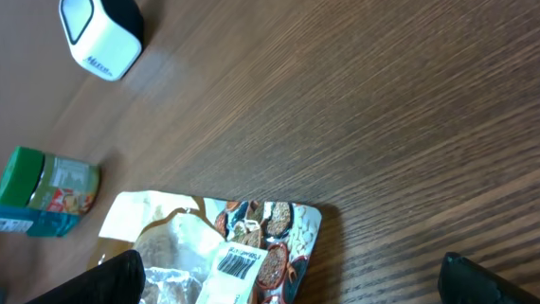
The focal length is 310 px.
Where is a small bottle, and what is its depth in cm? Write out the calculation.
Pixel: (49, 183)
Opposite edges: (42, 210), (55, 156)
Span in pixels = √((55 - 42)² + (210 - 156)²) = 56 px
Physical span ≈ 6.2 cm
Distance = focal length · physical span / span in pixels = 310 · 6.2 / 56 = 34.3 cm
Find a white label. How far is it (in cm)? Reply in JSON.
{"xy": [222, 301], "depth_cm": 14.9}
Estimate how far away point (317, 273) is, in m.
0.148
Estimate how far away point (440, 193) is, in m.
0.123
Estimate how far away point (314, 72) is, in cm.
18.8
